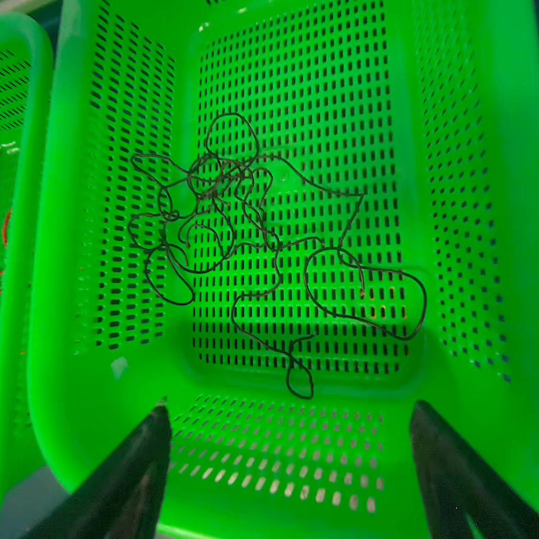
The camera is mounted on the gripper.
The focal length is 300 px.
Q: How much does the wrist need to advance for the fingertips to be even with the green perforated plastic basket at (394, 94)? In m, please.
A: approx. 0.182 metres
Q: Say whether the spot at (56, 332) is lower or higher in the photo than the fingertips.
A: higher
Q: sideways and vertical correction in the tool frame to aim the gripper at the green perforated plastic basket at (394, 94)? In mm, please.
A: 79 millimetres right / 86 millimetres up
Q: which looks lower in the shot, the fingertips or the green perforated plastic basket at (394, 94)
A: the fingertips
